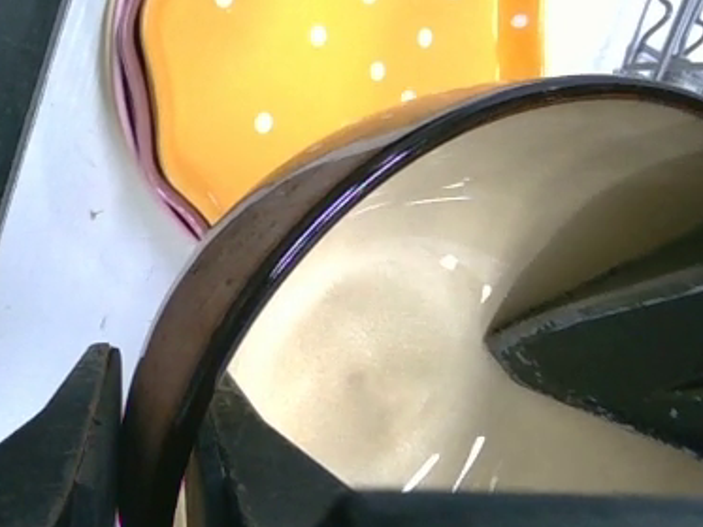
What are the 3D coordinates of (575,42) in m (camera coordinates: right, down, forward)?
(0.114, -0.116, 0.464)

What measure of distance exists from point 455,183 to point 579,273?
0.121 ft

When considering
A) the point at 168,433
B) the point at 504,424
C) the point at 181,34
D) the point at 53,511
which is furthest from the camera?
the point at 181,34

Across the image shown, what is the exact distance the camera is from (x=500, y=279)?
196 mm

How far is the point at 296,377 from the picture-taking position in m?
0.190

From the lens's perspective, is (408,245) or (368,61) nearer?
(408,245)

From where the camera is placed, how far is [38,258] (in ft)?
1.096

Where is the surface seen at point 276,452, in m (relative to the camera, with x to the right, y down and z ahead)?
(-0.009, 0.022, 0.096)

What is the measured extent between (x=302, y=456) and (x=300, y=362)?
94mm

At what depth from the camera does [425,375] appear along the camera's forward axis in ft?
0.672

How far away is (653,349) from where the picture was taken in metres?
0.167

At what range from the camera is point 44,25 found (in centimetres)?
31.8

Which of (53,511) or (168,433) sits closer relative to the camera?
(53,511)

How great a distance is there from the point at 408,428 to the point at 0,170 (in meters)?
0.210

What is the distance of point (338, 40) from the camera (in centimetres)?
33.2

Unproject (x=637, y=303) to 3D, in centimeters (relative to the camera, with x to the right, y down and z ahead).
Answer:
(5.0, 0.7, 16.3)

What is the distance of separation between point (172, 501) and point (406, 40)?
0.917 ft

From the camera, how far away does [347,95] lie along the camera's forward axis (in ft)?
1.119

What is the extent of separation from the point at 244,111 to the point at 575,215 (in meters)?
0.164

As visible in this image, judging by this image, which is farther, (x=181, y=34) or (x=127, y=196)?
(x=127, y=196)

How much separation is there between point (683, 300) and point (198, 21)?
19.9cm

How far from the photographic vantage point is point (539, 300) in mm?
200

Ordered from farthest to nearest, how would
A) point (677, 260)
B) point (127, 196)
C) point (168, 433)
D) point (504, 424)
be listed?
point (127, 196)
point (504, 424)
point (677, 260)
point (168, 433)
